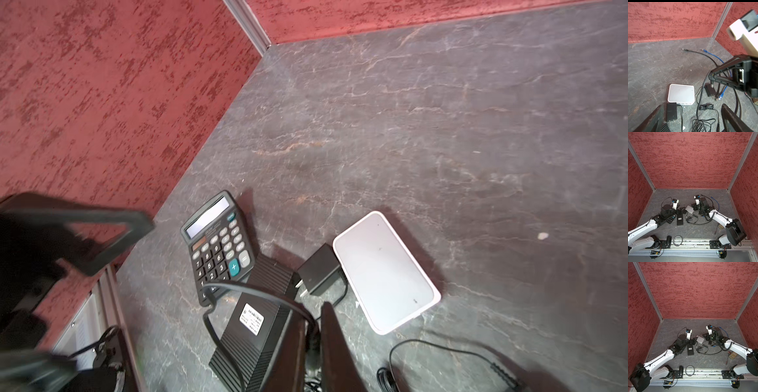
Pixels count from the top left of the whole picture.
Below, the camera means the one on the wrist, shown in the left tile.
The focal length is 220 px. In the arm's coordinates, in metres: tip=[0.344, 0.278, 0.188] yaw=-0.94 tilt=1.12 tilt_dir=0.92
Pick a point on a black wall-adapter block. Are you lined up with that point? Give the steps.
Black wall-adapter block: at (319, 269)
Going straight down, the gripper lands at: (390, 328)
Offset right in the image ≈ -0.070 m
Offset up in the image ≈ 0.057 m
Image right, in the arm's axes = (cos(yaw), sin(yaw)) = (cos(-0.94), sin(-0.94)) = (0.590, -0.808)
Image up, in the arm's axes = (-sin(yaw), cos(yaw)) = (0.808, 0.590)
Move = offset right × image right + offset up × image up = -0.070 × (0.590, -0.808) + 0.057 × (0.808, 0.590) = (0.005, 0.090) m
Target = tip + move = (0.344, 0.278) + (0.005, 0.090) = (0.349, 0.368) m
Distance to move = √(0.005² + 0.090²) = 0.090 m
Lined up (within 0.02 m)? 0.090 ≥ 0.02, so no
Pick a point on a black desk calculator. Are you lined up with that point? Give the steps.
Black desk calculator: at (218, 244)
Going straight down, the gripper lands at: (390, 328)
Offset right in the image ≈ -0.256 m
Offset up in the image ≈ 0.119 m
Image right, in the arm's axes = (cos(yaw), sin(yaw)) = (cos(-0.94), sin(-0.94)) = (0.590, -0.808)
Image up, in the arm's axes = (-sin(yaw), cos(yaw)) = (0.808, 0.590)
Move = offset right × image right + offset up × image up = -0.256 × (0.590, -0.808) + 0.119 × (0.808, 0.590) = (-0.055, 0.277) m
Target = tip + move = (0.344, 0.278) + (-0.055, 0.277) = (0.289, 0.555) m
Distance to move = √((-0.055)² + 0.277²) = 0.282 m
Lined up (within 0.02 m)? 0.282 ≥ 0.02, so no
